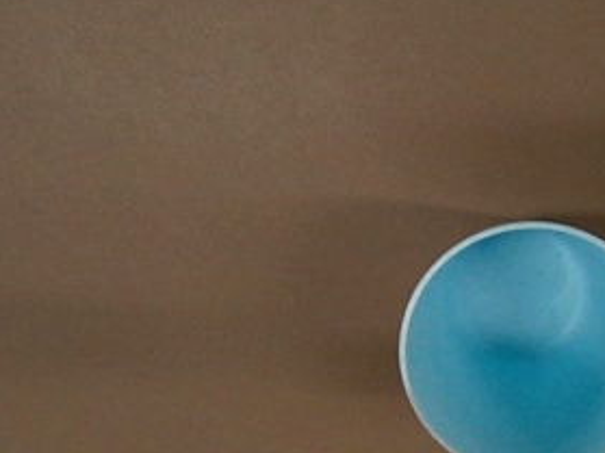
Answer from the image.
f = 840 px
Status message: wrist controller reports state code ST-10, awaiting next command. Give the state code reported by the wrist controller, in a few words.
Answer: ST-10
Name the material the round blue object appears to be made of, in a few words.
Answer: Possibly plastic or glazed ceramic
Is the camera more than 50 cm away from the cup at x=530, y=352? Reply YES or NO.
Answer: NO
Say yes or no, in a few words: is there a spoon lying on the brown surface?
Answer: No, there's no spoon.
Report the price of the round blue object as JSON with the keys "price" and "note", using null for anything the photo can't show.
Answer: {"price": null, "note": "The price can't be told from the photo."}
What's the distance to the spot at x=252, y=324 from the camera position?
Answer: The spot at x=252, y=324 sits about 33.4 cm away.
